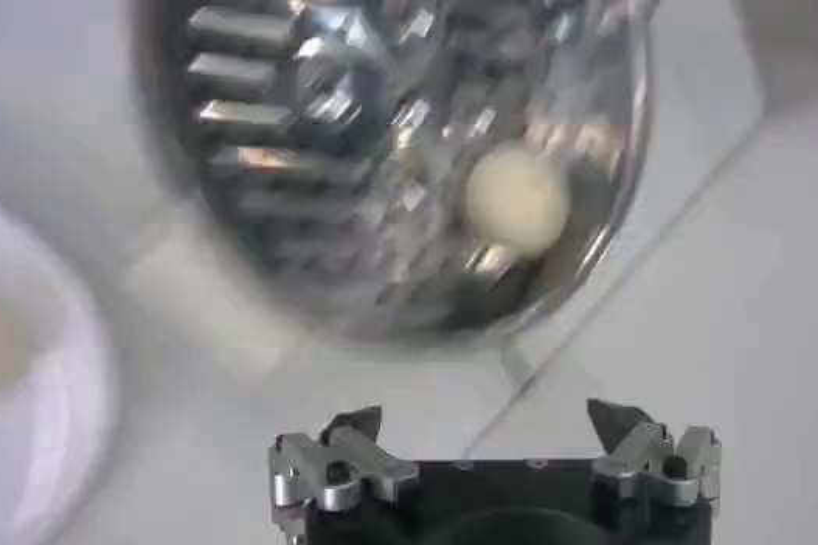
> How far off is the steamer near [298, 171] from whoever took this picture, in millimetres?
297 millimetres.
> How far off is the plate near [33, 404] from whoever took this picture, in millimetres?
356 millimetres.
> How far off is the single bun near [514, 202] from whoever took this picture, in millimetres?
329 millimetres.
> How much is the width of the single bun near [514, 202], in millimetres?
73 millimetres.
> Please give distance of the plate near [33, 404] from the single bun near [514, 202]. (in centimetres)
36.8 centimetres.
